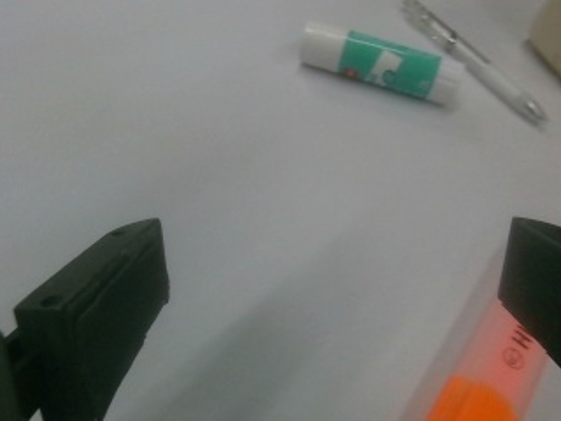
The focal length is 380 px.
(1) Range to point x=221, y=83 (cm)? Digits only.
Solution: 22.6
(2) Which is closest to the camera between point x=456, y=135 and the highlighter at x=488, y=369?
Solution: highlighter at x=488, y=369
(3) When you look at this picture and think about how far things are from the camera, which would you say is nearer, point x=349, y=74 or point x=456, y=200?
Solution: point x=456, y=200
